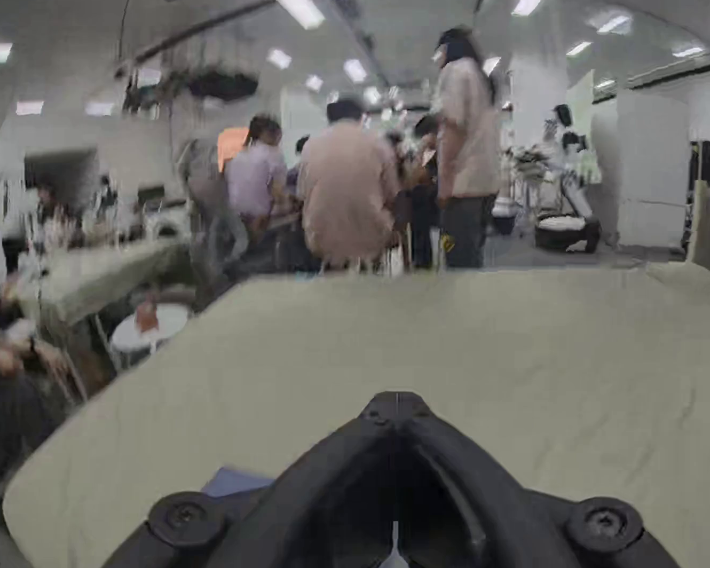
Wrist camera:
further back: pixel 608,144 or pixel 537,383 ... Pixel 608,144
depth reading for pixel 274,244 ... 164 cm
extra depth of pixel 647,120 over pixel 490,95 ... 71 cm
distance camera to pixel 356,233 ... 137 cm
